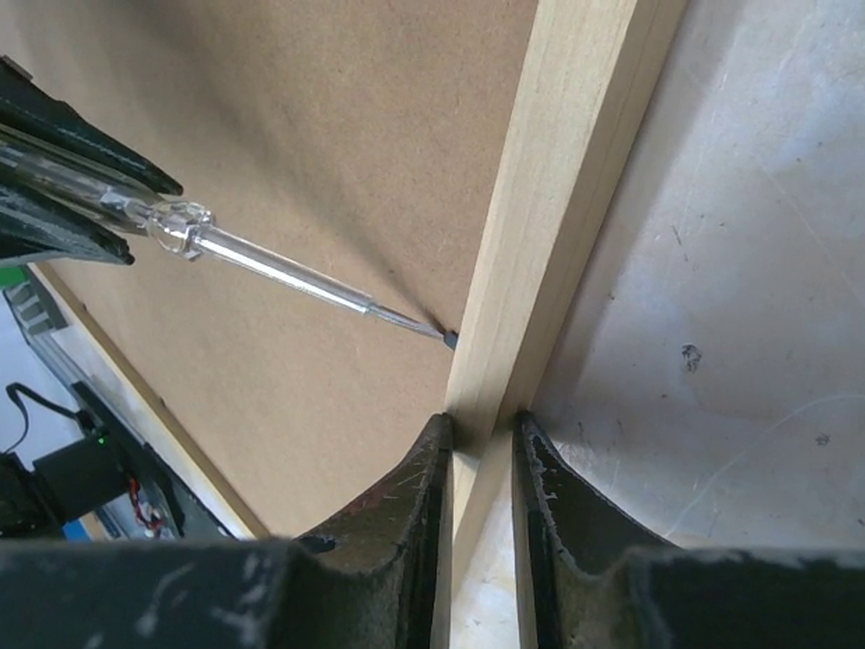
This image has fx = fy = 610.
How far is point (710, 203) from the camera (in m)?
0.098
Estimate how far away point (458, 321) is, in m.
0.143
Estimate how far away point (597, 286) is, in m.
0.120
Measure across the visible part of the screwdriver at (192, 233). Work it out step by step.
True size: about 1.4 cm
Endpoints: (183, 256), (204, 206)
Apparent size = sqrt((204 - 183)^2 + (256 - 206)^2) = 54 px
